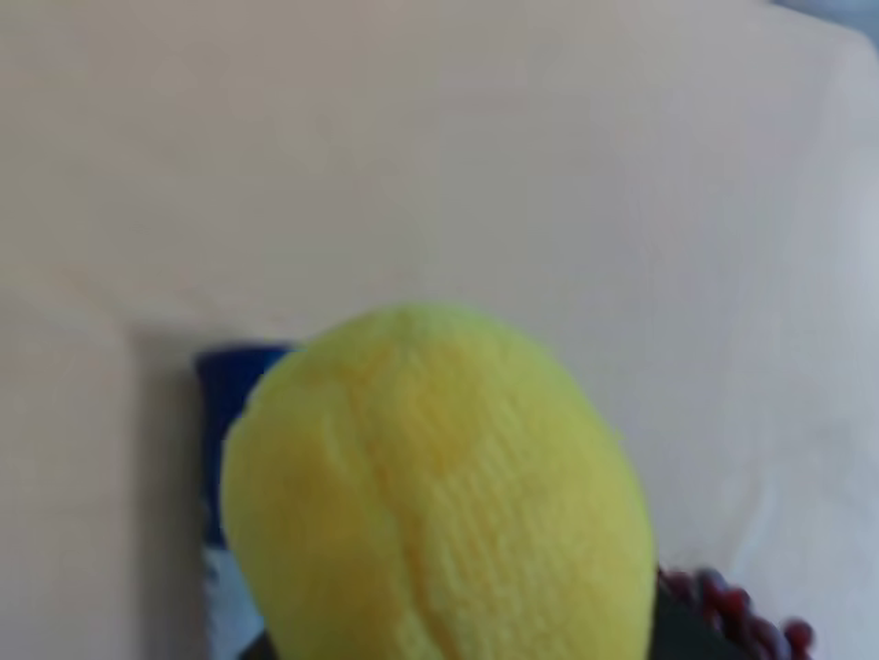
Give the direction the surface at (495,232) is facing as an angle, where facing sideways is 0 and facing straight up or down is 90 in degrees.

90

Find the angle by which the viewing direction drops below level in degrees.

51

